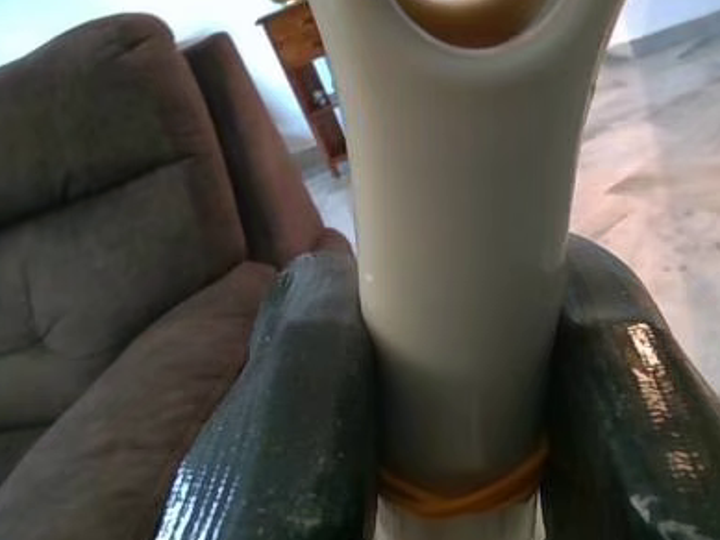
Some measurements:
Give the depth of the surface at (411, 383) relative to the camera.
approx. 74 millimetres
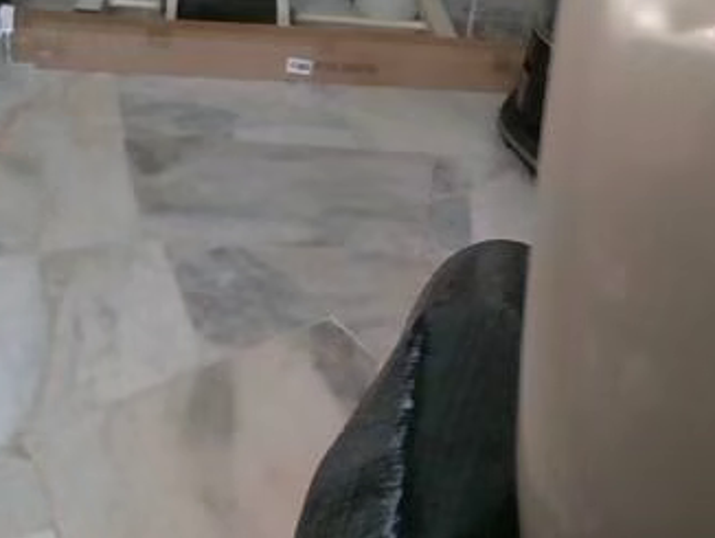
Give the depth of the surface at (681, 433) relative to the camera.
approx. 60 millimetres
